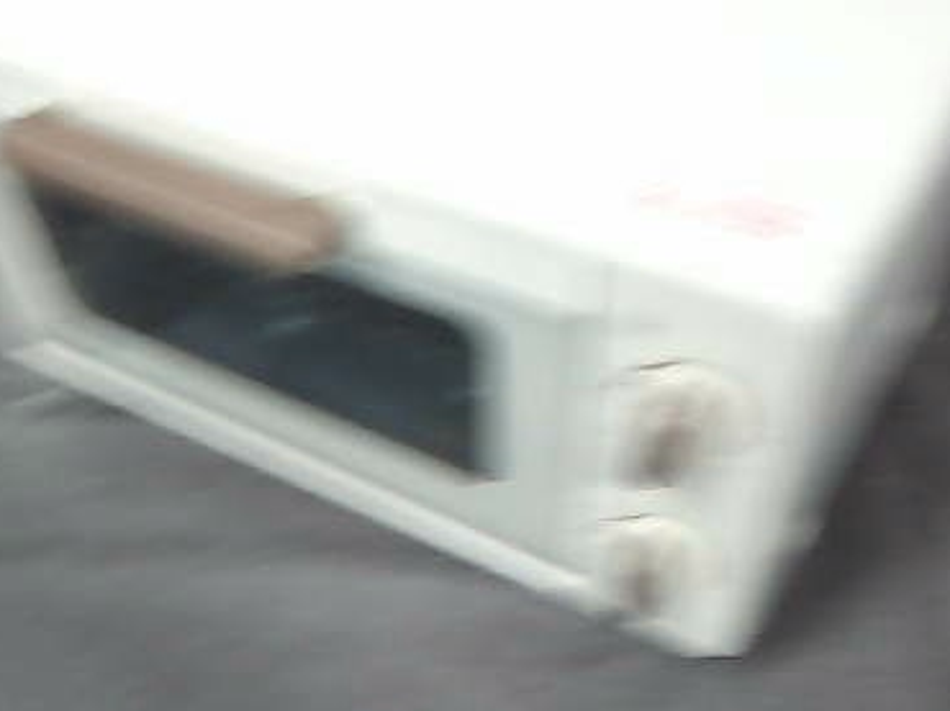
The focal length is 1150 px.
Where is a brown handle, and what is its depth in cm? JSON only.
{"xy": [286, 232], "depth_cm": 35.2}
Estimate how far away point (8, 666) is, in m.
0.493
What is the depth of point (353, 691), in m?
0.467
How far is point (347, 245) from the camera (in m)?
0.372
